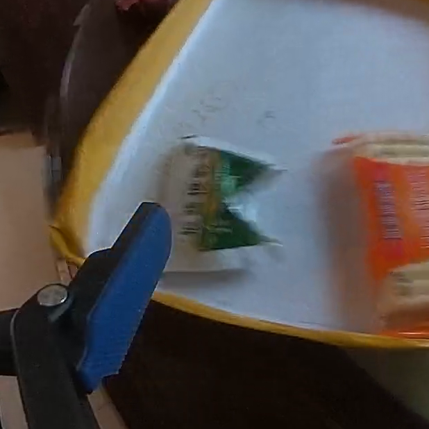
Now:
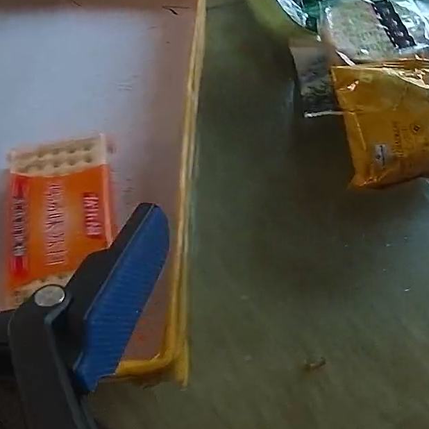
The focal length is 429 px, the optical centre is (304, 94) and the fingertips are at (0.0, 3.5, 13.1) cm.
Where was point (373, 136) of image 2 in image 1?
out of view
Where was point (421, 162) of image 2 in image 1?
out of view
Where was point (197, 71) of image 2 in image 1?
out of view
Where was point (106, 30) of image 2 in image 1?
[389, 32]
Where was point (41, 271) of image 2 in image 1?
[417, 254]
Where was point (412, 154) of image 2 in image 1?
out of view
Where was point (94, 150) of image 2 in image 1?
out of view
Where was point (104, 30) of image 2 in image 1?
[387, 32]
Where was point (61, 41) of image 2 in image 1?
[347, 32]
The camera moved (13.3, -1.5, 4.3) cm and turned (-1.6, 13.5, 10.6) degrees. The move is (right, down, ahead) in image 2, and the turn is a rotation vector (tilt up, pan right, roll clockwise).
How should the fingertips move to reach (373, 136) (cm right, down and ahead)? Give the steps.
Same point in image 1: out of view, so can't triangulate
Depth ≈ 22.5 cm
Right of the camera = (x - centre x) · depth / focal length = (373 - 304) · 22.5 / 429 = 3.6 cm
Down from the camera = (y - centre y) · depth / focal length = (136 - 94) · 22.5 / 429 = 2.2 cm
Offset = (right, down, depth) - fingertips = (3.6, 2.2, 22.5) - (0.0, 3.5, 13.1) = (3.6, -1.3, 9.4) cm
Is that point where the fingertips would close? no
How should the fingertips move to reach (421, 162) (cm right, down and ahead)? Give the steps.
Same point in image 1: out of view, so can't triangulate
Depth ≈ 22.5 cm
Right of the camera ≈ 6.3 cm
Down from the camera ≈ 3.7 cm
Offset = (right, down, depth) - fingertips = (6.3, 3.7, 22.5) - (0.0, 3.5, 13.1) = (6.3, 0.2, 9.4) cm
Is that point where the fingertips would close? no
